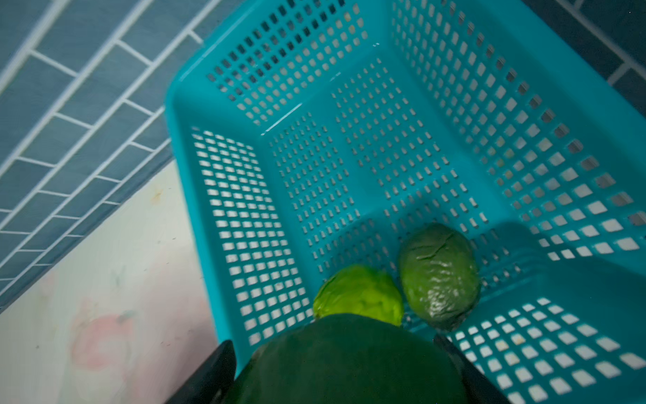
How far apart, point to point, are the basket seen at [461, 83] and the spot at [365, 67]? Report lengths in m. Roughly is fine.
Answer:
0.12 m
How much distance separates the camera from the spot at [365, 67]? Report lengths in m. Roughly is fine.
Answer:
0.28 m
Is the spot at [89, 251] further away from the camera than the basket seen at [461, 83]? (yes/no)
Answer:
yes
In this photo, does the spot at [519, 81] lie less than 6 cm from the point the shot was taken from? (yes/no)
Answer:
no
